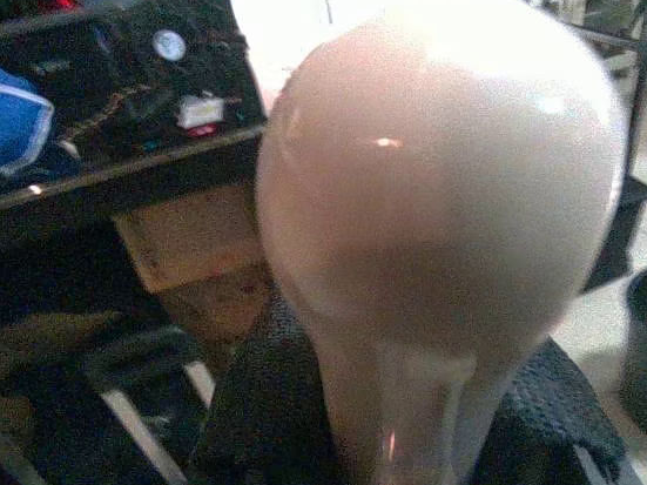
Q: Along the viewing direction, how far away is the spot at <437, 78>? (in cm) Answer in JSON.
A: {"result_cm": 5.7}
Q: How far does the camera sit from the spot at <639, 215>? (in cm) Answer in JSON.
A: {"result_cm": 99.1}
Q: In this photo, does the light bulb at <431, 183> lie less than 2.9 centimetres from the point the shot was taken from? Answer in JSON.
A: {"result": false}
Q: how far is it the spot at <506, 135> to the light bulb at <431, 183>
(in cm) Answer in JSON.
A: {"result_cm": 1.1}
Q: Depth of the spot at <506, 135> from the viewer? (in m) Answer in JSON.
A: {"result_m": 0.057}
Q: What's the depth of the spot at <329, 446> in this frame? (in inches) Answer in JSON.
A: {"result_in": 2.5}
